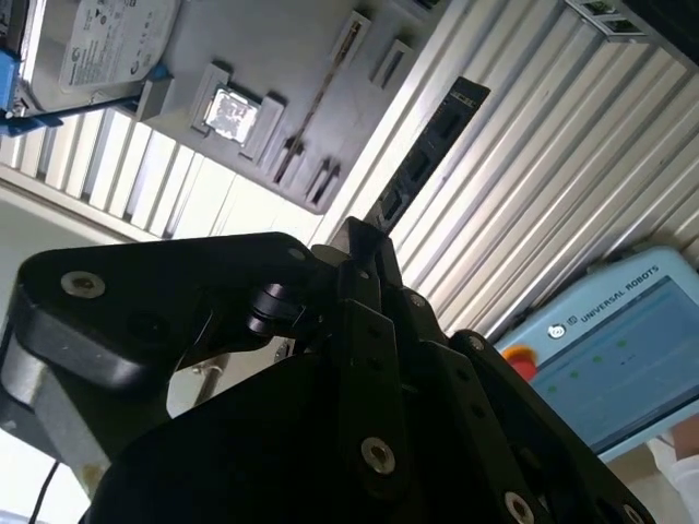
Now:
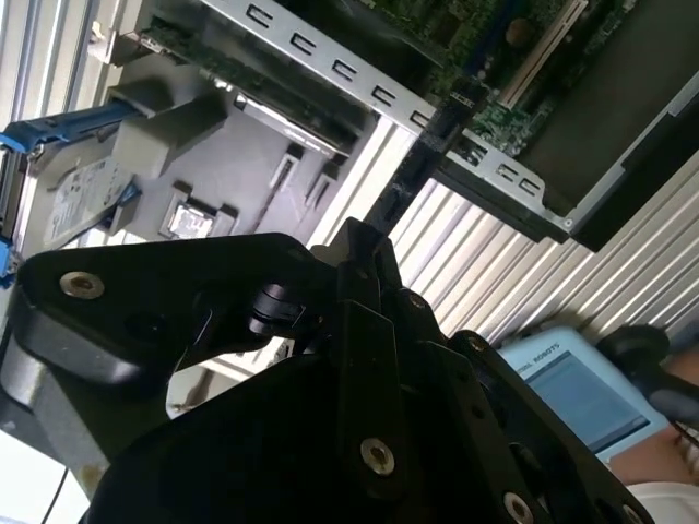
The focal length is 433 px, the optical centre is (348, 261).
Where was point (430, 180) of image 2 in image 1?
[518, 61]
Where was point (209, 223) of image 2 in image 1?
[253, 112]
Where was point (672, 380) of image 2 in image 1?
out of view
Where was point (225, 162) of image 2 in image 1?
[275, 33]
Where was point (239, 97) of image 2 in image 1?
out of view
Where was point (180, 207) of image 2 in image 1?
[220, 92]
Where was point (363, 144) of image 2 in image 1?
[442, 10]
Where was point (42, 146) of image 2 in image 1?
out of view
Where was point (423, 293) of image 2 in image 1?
[497, 209]
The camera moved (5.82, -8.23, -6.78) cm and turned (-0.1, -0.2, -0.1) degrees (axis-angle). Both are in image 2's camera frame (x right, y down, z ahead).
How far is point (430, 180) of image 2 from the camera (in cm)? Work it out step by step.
In image 1: (518, 61)
Lens distortion: small
With the camera's turn undone = (518, 61) rotated by (0.1, 0.2, 0.1) degrees = (520, 60)
Shift in y = 60 − 180 = -120 px
Pixels from centre = 60 − 261 = -201 px
Depth = (focal length × move down − pixels from centre × move ahead) ÷ shift = (433 × (-8.23) − (-201) × (-6.78)) ÷ (-120) = (-3563.59 − 1362.78) ÷ (-120) = -4926.37 ÷ (-120) = 41.1 cm
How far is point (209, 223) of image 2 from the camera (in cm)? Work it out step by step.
In image 1: (253, 112)
Lens distortion: small
With the camera's turn undone = (253, 112) rotated by (0.1, 0.2, 0.1) degrees = (255, 111)
Shift in y = 111 − 223 = -112 px
Pixels from centre = 111 − 261 = -150 px
Depth = (focal length × move down − pixels from centre × move ahead) ÷ shift = (433 × (-8.23) − (-150) × (-6.78)) ÷ (-112) = (-3563.59 − 1017) ÷ (-112) = -4580.59 ÷ (-112) = 40.9 cm
